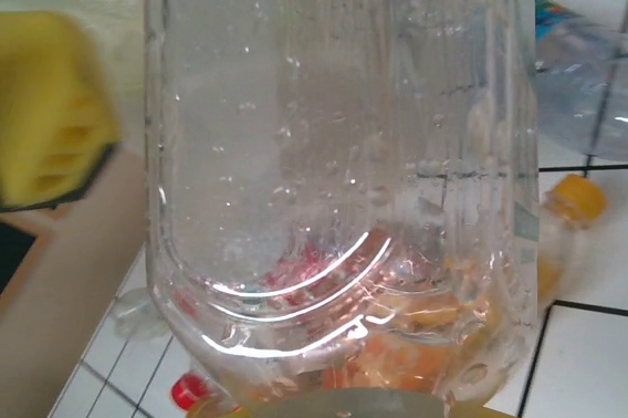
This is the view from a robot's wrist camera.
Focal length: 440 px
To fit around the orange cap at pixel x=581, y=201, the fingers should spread 0.029 meters.
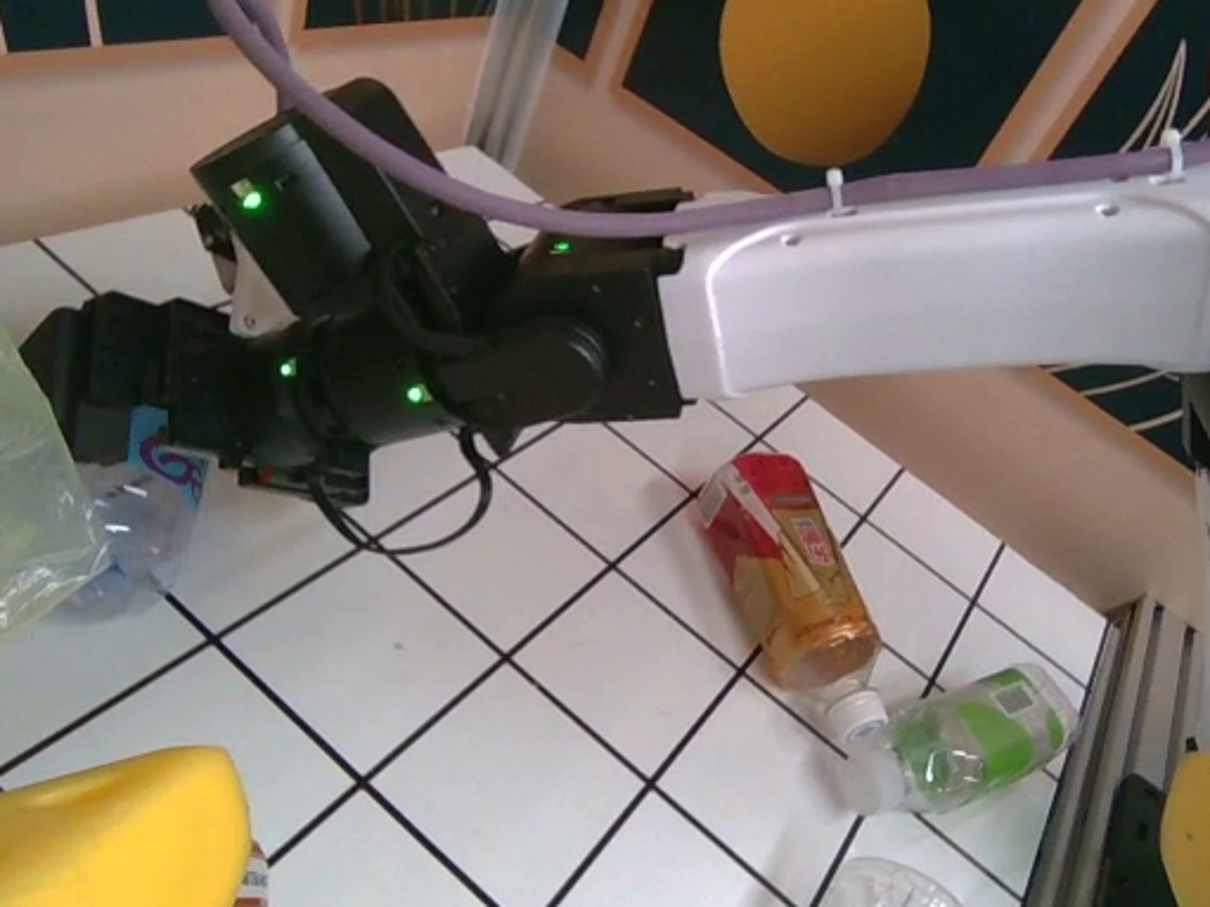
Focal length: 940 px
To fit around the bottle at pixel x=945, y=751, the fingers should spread 0.057 meters.
